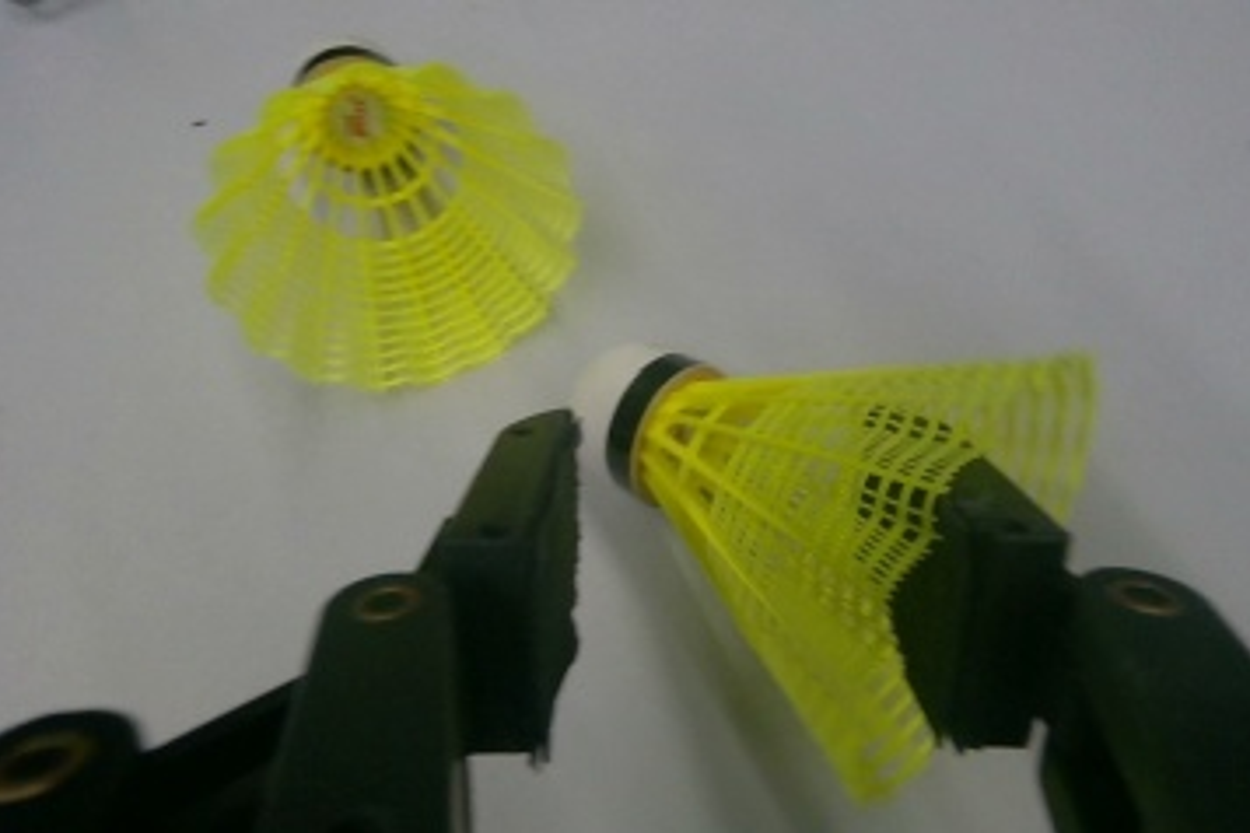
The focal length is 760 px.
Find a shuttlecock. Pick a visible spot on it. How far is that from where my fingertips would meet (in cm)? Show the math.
Where the fingertips would meet: pixel (717, 464), depth ≈ 11.2 cm
Shuttlecock: pixel (386, 222), depth ≈ 17.1 cm
Ahead = object depth - fingertip depth = 17.1 - 11.2 = 5.9 cm
Right of the fingertips ≈ -7.0 cm
Down from the fingertips ≈ -5.1 cm
Straight-line distance = √(ahead² + right² + down²) = √(5.9² + (-7.0)² + (-5.1)²) = 10.5 cm
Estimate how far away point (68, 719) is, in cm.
5.7
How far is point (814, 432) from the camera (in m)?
0.097
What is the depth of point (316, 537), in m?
0.152
